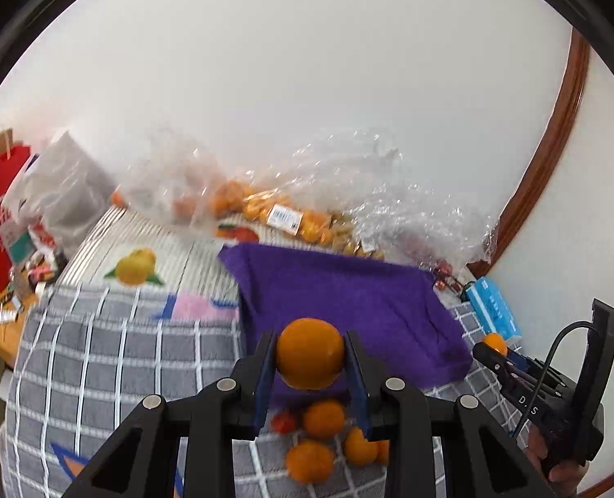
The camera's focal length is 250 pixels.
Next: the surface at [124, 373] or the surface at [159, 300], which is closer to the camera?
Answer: The surface at [124, 373].
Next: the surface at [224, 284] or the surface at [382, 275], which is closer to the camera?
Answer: The surface at [224, 284].
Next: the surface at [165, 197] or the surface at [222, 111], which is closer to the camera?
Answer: The surface at [165, 197].
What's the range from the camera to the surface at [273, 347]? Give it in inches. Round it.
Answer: 4 in.
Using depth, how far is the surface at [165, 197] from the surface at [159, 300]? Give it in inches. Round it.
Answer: 6 in.
